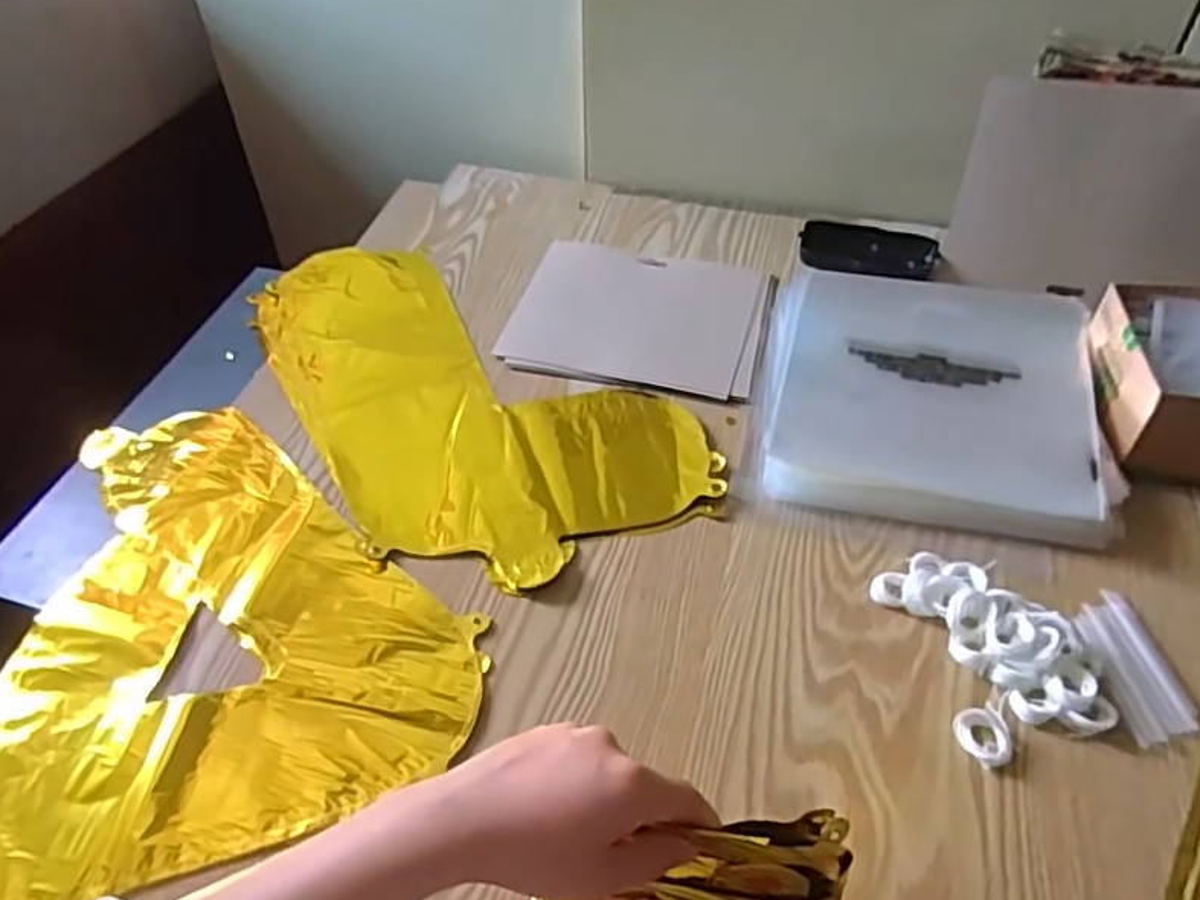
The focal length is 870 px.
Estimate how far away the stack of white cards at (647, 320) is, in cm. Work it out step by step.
Edge pixels: (515, 306), (758, 343)
Physical size ≈ 20.5 cm
Size in pixels = √((758 - 515)² + (343 - 306)²) = 246 px
Distance = focal length · physical size / size in pixels = 870 · 20.5 / 246 = 72.5 cm
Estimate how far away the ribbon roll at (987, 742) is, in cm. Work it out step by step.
Edge pixels: (987, 706), (987, 770)
Physical size ≈ 3.4 cm
Size in pixels = 770 - 706 = 64 px
Distance = focal length · physical size / size in pixels = 870 · 3.4 / 64 = 46.2 cm
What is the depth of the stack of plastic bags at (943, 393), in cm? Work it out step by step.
Edge pixels: (760, 434), (1122, 480)
Physical size ≈ 26.2 cm
Size in pixels = √((1122 - 760)² + (480 - 434)²) = 365 px
Distance = focal length · physical size / size in pixels = 870 · 26.2 / 365 = 62.4 cm
